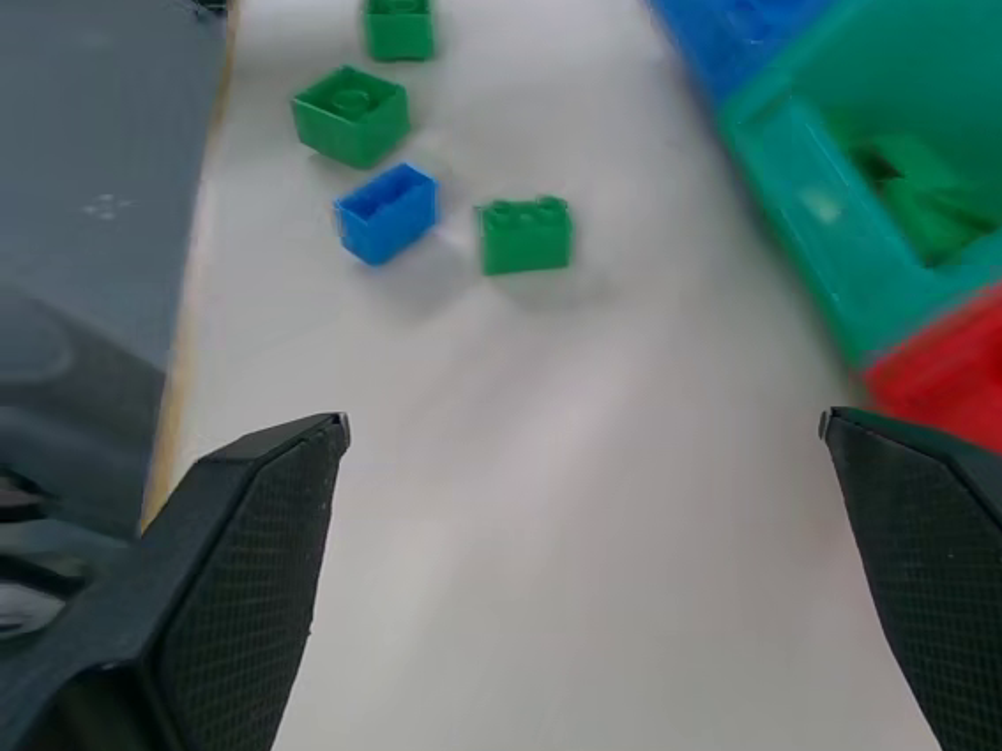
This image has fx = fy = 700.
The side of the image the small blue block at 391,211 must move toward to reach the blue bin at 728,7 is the right.
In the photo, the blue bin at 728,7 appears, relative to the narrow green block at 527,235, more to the right.
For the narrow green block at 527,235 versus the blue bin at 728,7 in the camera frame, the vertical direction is down.
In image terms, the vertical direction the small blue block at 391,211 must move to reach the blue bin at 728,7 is up.
